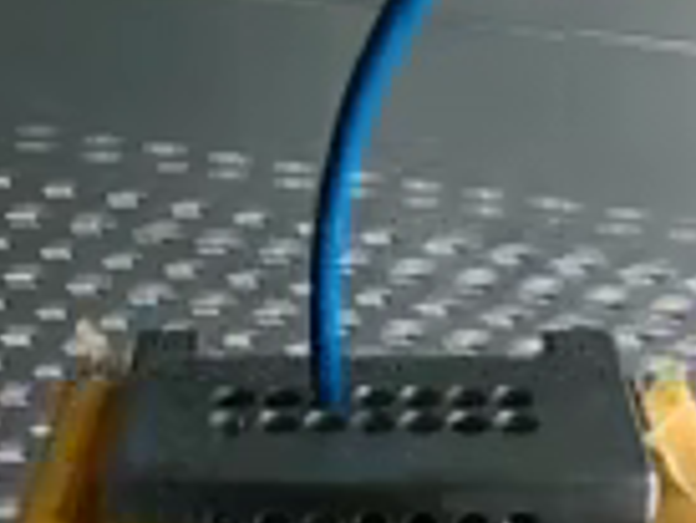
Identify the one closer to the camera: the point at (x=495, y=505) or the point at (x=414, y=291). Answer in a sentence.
The nearer one is the point at (x=495, y=505).
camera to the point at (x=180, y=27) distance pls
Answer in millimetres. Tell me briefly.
Close to 454 millimetres.
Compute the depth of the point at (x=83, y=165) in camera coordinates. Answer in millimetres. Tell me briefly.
Maybe 469 millimetres.
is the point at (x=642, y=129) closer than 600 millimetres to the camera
Yes
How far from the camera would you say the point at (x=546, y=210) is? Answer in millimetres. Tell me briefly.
461 millimetres, roughly.
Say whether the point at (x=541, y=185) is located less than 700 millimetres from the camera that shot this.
Yes
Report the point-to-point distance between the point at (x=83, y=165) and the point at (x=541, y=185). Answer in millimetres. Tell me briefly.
140 millimetres or so.
